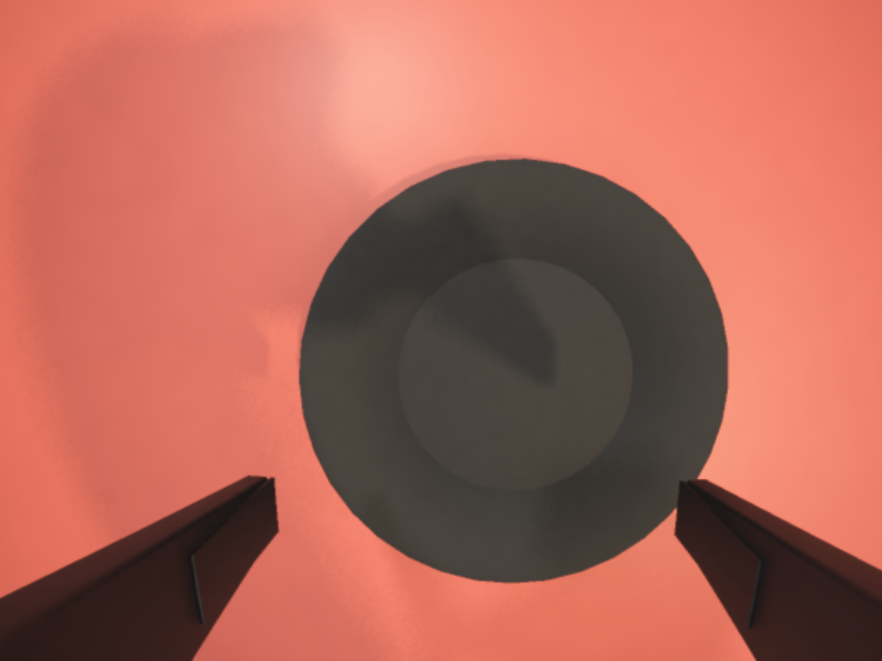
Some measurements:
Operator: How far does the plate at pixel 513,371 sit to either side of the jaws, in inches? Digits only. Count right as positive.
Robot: 0.5
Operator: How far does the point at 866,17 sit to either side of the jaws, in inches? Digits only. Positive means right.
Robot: 6.7
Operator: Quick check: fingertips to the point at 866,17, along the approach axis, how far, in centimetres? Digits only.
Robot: 8.5
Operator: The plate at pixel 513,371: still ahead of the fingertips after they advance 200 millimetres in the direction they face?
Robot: No.
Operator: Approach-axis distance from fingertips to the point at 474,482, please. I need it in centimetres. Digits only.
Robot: 8.4
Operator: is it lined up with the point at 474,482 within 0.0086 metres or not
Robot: No.
